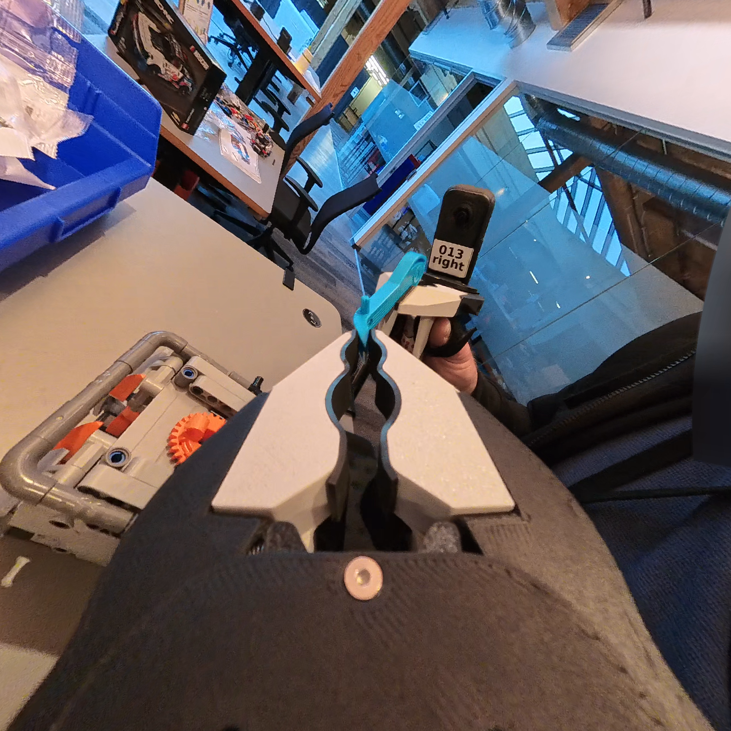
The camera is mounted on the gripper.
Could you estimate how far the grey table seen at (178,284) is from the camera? 12.3 inches.
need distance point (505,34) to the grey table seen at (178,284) The distance is about 197.4 inches.
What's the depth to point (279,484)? Point (279,484) sits about 2.7 inches away.
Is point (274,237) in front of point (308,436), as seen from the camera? No
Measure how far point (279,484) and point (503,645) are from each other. Around 1.9 inches, point to point.
